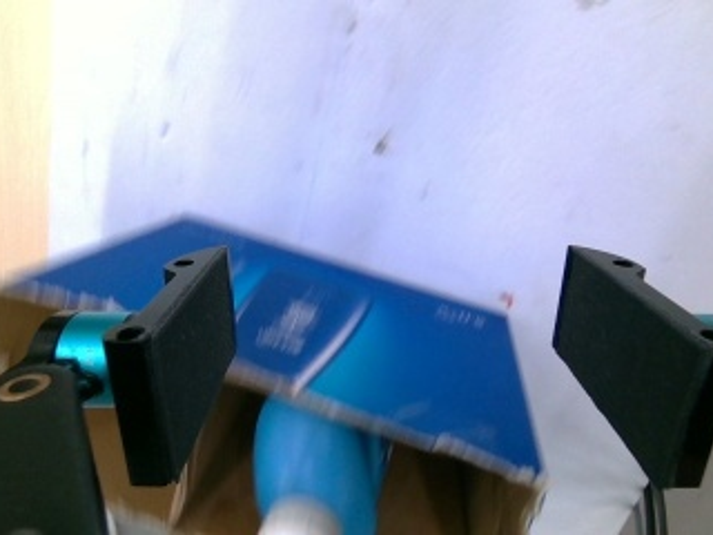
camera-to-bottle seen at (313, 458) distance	0.210m
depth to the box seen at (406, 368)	0.241m
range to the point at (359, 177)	0.331m
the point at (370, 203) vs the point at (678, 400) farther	the point at (370, 203)
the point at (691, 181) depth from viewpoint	0.298m
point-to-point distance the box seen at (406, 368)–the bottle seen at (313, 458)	0.063m
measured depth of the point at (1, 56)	0.347m
